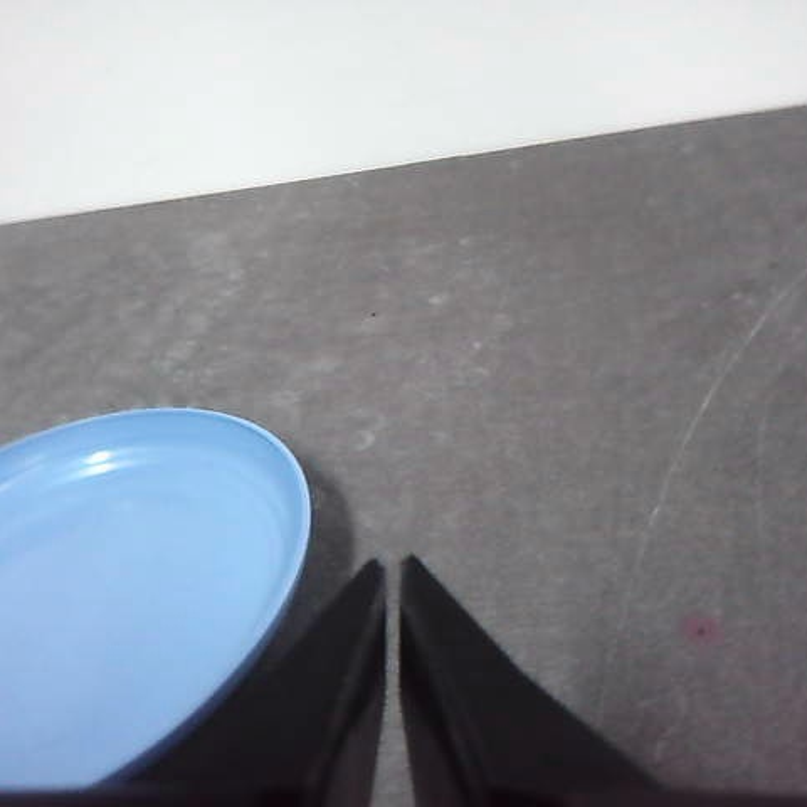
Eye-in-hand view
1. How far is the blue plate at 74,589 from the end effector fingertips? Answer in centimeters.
Close to 22.2 centimetres.
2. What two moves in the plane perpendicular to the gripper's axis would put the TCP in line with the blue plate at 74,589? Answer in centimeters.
You'd move 12.5 centimetres left and 10.6 centimetres down.
